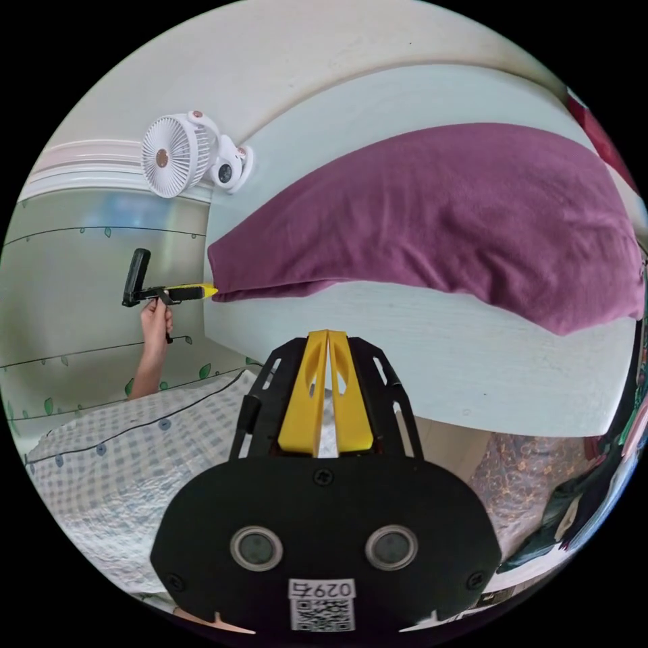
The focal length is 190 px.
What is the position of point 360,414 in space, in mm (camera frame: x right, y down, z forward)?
(15, 33, 68)

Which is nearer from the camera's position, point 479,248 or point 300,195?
point 479,248

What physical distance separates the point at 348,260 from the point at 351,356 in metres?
0.188

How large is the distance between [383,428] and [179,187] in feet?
1.806

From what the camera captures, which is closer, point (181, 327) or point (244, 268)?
point (244, 268)

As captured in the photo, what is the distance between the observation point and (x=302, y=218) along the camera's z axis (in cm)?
27.3

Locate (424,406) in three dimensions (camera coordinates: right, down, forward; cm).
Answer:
(14.0, 10.5, 22.3)

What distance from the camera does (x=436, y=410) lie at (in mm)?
214

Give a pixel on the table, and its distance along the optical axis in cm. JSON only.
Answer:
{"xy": [473, 365], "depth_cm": 18.1}

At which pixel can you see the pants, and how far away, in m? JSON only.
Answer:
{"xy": [439, 217], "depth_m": 0.168}

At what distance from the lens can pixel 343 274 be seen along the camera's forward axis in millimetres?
256

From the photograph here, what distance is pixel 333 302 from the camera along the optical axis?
0.947 feet

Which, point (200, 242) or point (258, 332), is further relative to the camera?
point (200, 242)

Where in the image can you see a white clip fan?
(179, 154)

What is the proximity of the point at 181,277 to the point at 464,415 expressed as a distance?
854 mm

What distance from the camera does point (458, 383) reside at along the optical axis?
194 millimetres

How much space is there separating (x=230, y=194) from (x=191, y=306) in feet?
1.408

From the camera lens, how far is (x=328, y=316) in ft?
0.979

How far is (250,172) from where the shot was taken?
0.381 m

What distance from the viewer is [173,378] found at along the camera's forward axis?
1.955 feet
